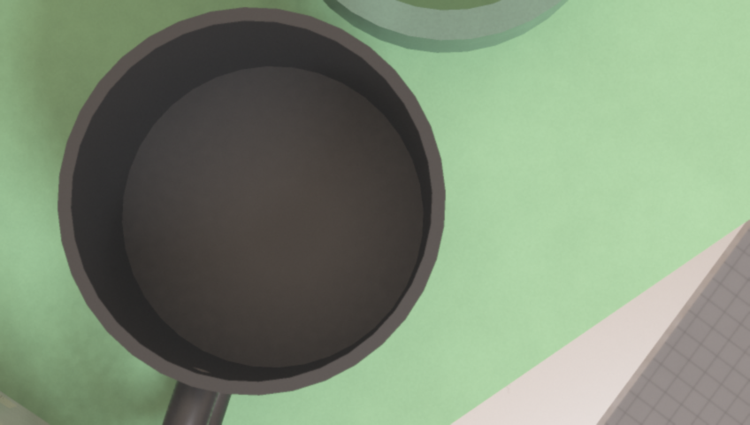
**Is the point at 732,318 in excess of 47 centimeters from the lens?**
yes

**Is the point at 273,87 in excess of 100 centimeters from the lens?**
no

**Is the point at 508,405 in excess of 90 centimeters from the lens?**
no

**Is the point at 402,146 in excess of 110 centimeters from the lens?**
no

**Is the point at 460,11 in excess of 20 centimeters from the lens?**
yes

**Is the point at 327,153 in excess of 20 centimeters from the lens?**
yes

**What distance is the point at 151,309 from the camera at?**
46.6 centimeters

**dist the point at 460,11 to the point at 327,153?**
5.3 centimeters

